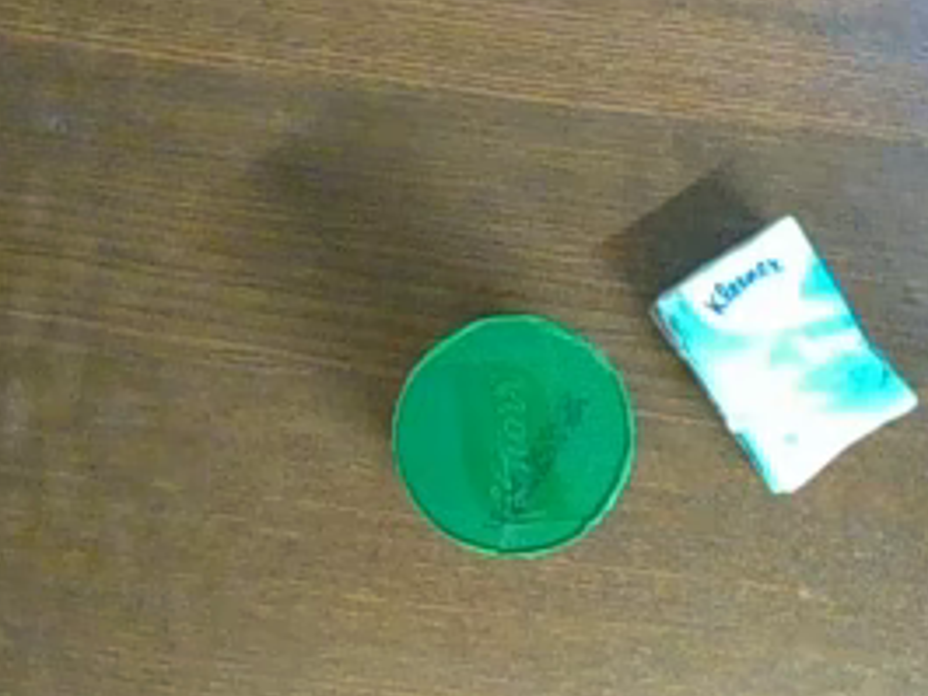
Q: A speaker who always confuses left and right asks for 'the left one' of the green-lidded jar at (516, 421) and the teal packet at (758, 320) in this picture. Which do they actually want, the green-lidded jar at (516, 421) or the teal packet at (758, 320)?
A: The teal packet.
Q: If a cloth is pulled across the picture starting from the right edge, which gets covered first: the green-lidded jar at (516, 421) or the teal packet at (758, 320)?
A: The teal packet.
